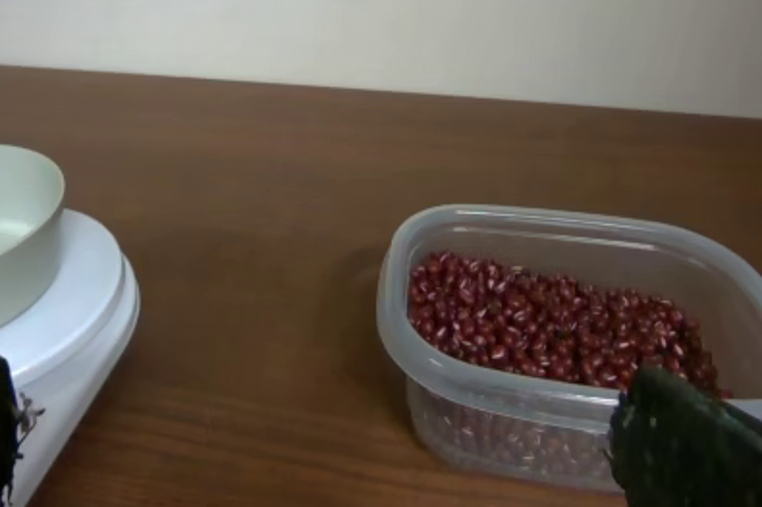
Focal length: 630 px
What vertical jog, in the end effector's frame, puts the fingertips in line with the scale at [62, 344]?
Down by 4.7 inches
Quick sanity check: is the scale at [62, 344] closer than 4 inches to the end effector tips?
No
